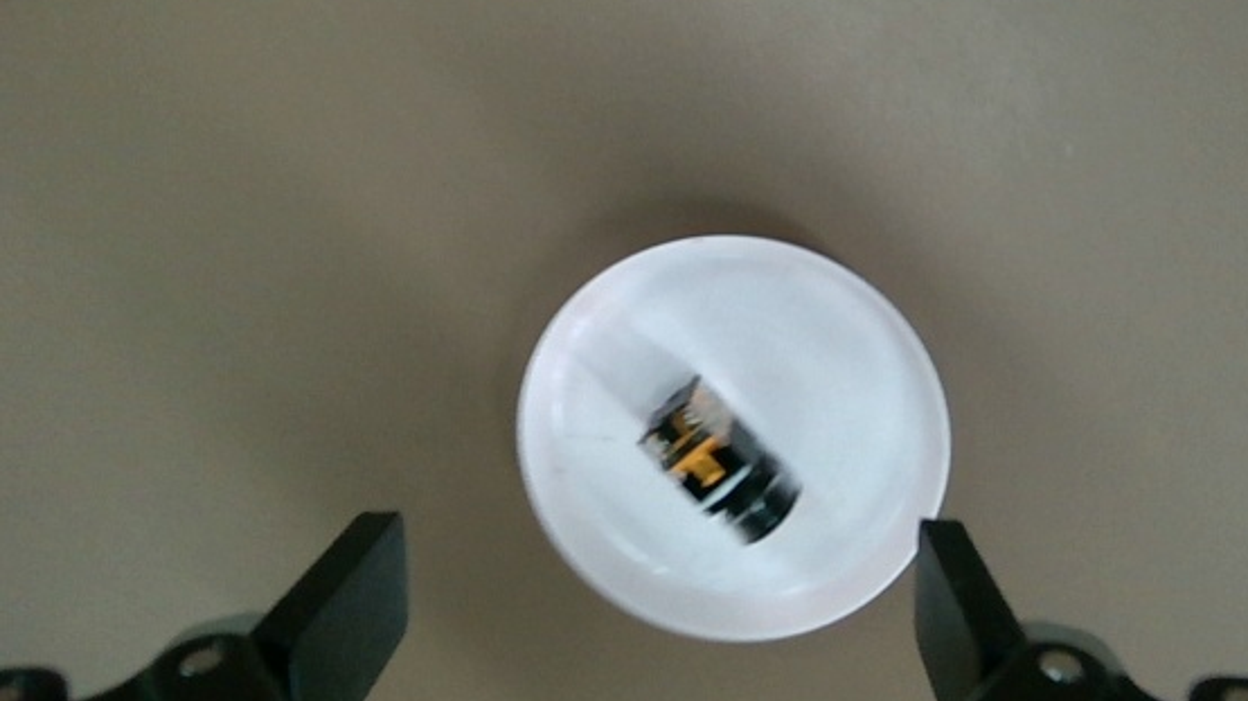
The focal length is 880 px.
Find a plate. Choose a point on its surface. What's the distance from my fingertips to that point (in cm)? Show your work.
Where the fingertips would meet: pixel (669, 539), depth ≈ 16.4 cm
Plate: pixel (814, 359), depth ≈ 37.2 cm
Forward = object depth − fingertip depth = 37.2 − 16.4 = 20.8 cm
Right of the fingertips ≈ 4.8 cm
Down from the fingertips ≈ -0.1 cm
Total distance = √(forward² + right² + down²) = √(20.8² + 4.8² + (-0.1)²) = 21.3 cm
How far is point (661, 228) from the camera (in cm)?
37.4
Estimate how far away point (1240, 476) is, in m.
0.369
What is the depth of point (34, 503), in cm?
41.9
